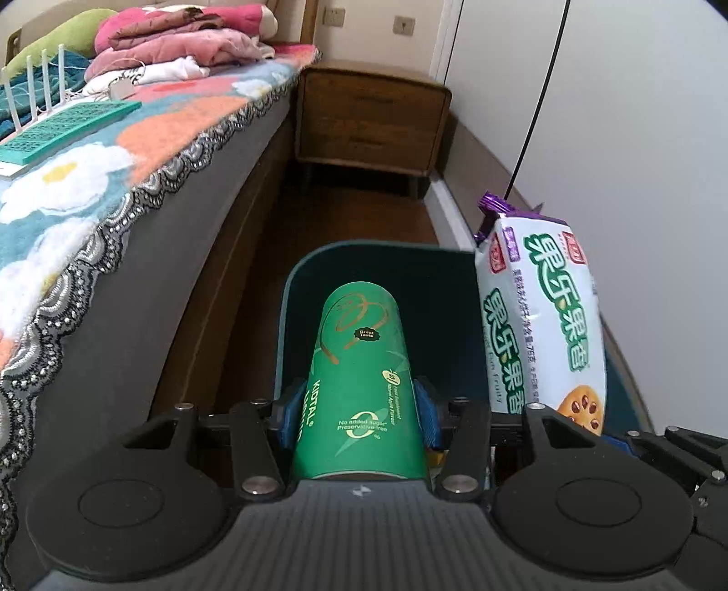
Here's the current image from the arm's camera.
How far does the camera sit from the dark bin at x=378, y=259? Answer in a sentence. It's roughly 25.2cm from the lens.
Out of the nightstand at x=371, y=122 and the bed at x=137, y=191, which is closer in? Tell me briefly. Looks like the bed.
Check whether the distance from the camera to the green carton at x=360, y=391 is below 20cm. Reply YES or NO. YES.
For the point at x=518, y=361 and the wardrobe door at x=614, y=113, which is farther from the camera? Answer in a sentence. It would be the wardrobe door at x=614, y=113.
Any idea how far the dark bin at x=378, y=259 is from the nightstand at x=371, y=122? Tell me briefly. Estimated: 93.3cm.
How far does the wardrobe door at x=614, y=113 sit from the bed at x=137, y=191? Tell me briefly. approx 59.7cm
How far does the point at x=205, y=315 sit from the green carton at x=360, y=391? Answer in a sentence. The distance is about 35.2cm.
